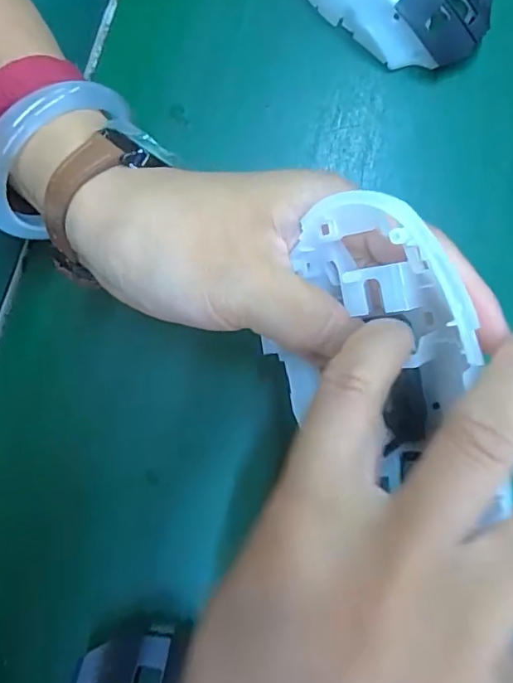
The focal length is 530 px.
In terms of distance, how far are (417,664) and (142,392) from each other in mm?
174

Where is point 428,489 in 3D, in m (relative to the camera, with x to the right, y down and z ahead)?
(0.039, 0.032, 0.125)

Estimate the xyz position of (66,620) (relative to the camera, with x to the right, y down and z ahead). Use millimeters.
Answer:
(-77, 112, 254)

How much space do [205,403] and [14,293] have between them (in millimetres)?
108

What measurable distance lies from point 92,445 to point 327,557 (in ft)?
0.531

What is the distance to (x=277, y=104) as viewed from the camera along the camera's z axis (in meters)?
0.270

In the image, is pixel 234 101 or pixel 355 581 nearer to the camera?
pixel 355 581

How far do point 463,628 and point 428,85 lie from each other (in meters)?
0.244

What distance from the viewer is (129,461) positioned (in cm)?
25.7

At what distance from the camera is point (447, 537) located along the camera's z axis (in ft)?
0.400

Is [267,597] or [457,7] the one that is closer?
[267,597]

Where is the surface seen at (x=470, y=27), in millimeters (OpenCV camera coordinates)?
(110, -161, 243)

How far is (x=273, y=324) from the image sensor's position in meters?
0.162

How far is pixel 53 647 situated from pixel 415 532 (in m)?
0.195

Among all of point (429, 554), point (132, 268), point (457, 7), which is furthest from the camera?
point (457, 7)

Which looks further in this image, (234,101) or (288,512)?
(234,101)

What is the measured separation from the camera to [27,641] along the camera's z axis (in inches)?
10.11

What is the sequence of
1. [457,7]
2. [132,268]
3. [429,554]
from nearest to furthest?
[429,554] → [132,268] → [457,7]

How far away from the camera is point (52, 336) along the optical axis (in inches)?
10.60

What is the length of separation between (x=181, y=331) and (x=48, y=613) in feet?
0.416

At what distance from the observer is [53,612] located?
255 millimetres

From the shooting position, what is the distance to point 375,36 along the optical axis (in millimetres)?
249

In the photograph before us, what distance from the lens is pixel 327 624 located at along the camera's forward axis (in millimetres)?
123
